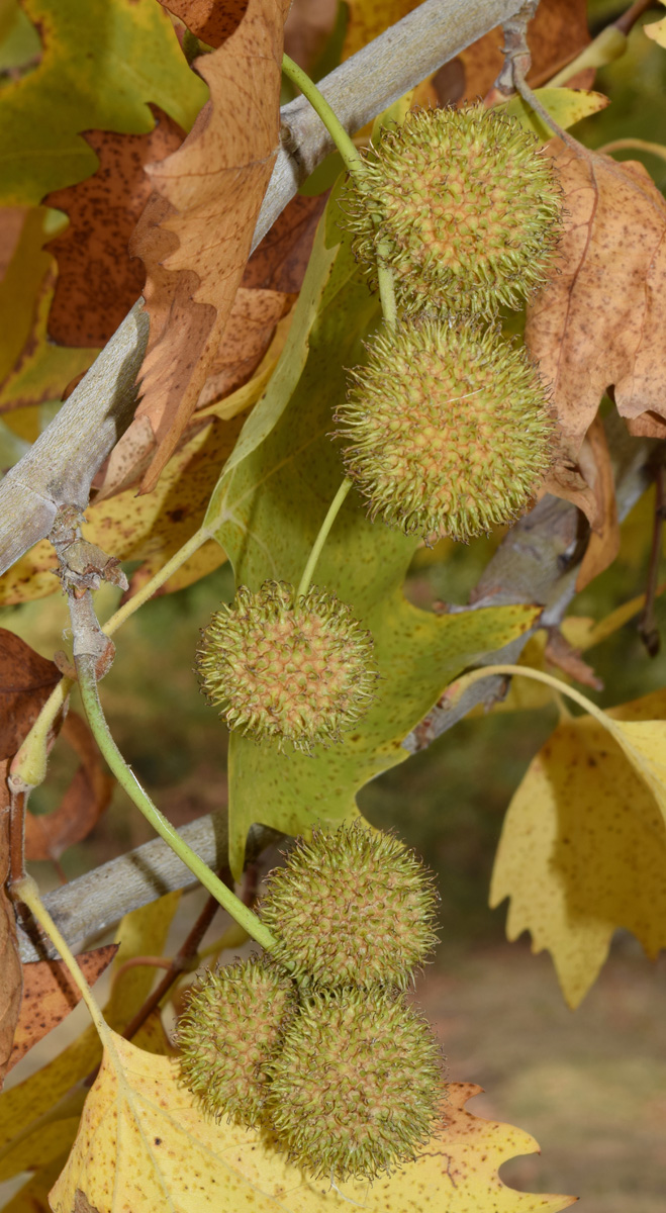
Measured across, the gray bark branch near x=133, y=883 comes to 0.8 centimetres.
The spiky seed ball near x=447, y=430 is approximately 2.9 centimetres in width.
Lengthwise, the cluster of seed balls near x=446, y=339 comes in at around 5.5 centimetres.
